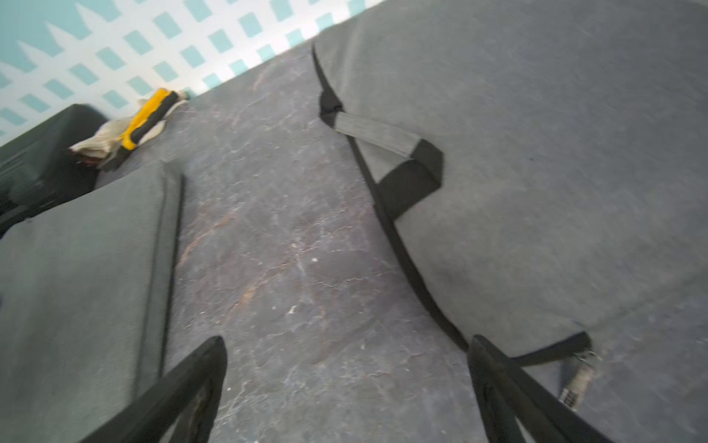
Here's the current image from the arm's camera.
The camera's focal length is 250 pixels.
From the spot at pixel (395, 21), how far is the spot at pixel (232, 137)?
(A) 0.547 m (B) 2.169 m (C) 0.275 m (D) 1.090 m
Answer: C
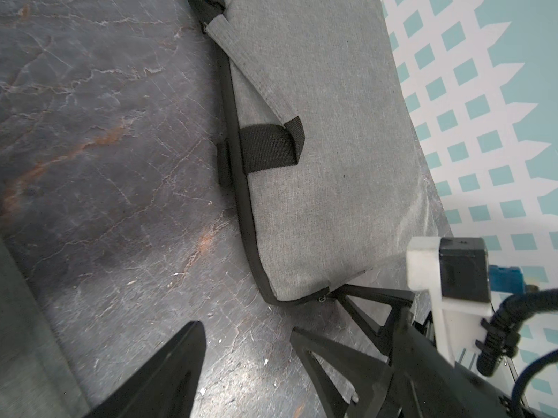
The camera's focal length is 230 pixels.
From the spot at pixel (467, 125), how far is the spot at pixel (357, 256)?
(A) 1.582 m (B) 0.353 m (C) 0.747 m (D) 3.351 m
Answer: B
